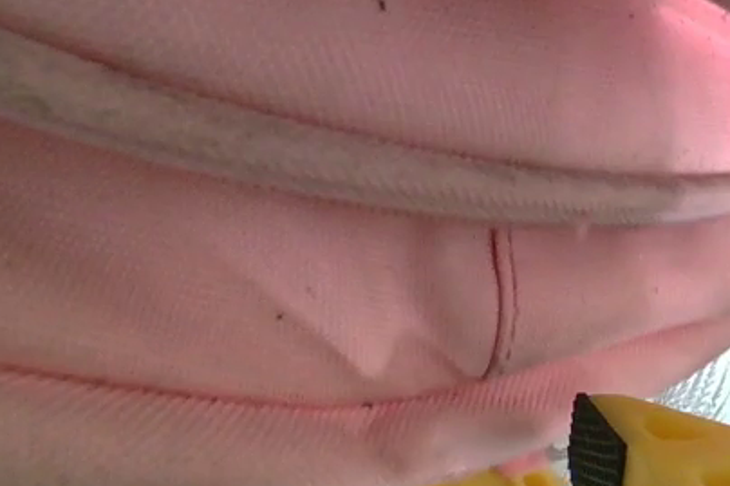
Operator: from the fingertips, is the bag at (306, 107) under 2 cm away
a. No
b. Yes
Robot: a
